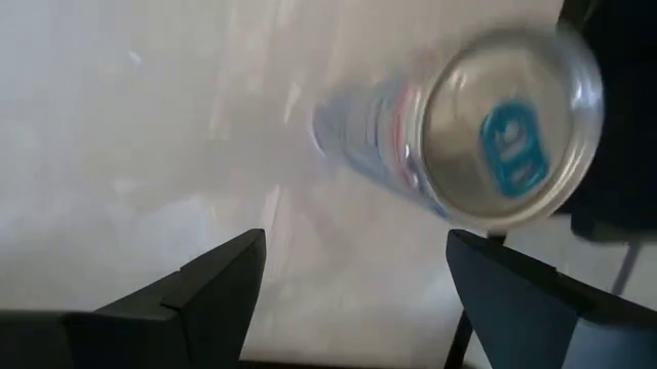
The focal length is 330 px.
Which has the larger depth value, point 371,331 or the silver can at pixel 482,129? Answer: Point 371,331
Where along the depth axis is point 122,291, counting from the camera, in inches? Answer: Around 8 inches
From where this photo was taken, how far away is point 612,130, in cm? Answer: Around 26 centimeters
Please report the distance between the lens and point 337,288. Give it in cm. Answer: Around 23 centimeters
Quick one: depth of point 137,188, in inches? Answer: Around 7 inches
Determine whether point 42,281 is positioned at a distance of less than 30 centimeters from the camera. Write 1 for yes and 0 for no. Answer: 1
